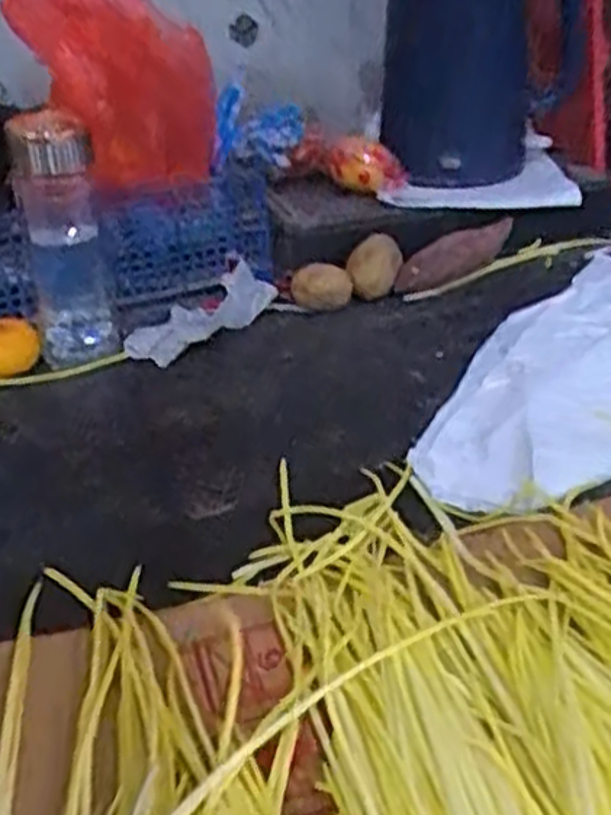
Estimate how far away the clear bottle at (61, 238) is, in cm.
79.8
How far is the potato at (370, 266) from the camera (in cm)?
88.2
